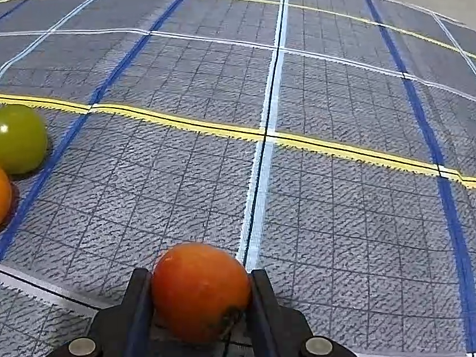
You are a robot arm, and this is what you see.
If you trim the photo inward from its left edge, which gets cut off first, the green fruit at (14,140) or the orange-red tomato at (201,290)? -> The green fruit
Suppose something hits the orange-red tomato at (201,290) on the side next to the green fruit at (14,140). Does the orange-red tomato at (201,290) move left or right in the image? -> Right
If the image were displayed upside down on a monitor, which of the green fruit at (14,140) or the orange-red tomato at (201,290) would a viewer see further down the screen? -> The green fruit
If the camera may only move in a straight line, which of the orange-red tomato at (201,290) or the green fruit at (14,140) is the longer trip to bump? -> The green fruit
